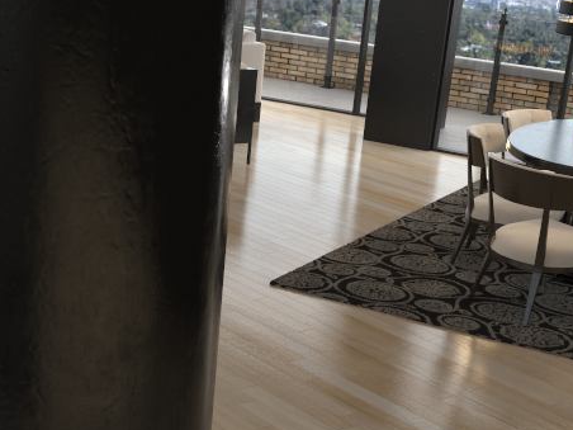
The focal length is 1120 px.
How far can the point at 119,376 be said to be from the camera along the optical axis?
1.13m

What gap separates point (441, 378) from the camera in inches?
196

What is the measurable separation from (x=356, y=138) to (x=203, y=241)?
955 centimetres

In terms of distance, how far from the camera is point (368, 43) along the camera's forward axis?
11875 millimetres

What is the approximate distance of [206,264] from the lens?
1.20 meters

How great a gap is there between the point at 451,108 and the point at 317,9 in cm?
241

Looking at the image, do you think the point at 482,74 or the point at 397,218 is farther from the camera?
the point at 482,74

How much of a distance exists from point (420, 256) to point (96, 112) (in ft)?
19.3

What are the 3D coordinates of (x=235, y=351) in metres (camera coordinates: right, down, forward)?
(-0.23, 0.62, 5.05)

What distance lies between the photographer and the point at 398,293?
608 cm

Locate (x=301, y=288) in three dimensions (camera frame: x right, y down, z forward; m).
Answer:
(0.08, 0.40, 6.01)

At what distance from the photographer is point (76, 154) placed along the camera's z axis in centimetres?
104

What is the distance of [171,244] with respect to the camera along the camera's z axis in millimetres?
1137

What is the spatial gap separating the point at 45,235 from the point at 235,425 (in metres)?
3.33

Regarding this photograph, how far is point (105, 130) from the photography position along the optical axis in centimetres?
105

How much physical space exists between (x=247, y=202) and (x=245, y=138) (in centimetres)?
126

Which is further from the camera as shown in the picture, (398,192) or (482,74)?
(482,74)

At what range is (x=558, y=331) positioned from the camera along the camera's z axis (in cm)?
571

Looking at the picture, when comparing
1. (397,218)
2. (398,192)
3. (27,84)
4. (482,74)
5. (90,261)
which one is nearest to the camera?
(27,84)

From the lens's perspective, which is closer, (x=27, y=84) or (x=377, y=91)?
(x=27, y=84)

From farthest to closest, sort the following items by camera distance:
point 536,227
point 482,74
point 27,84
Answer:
point 482,74 → point 536,227 → point 27,84

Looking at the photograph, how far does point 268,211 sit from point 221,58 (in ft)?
21.4

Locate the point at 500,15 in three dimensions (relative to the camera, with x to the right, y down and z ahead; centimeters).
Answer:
(183, -169, 999)
